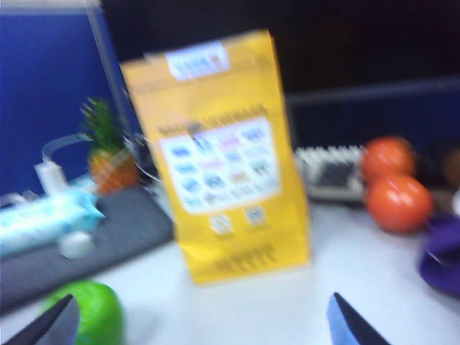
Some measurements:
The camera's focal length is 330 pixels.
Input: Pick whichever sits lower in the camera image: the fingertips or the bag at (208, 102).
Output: The fingertips are lower in the camera image.
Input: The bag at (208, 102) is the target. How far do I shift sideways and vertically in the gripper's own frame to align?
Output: Shift 21mm to the left and 29mm down.
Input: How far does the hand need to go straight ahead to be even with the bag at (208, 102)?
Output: It's 248mm.
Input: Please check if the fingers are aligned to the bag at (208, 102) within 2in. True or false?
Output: True.
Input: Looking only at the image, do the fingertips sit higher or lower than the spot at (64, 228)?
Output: The fingertips are lower in the image.
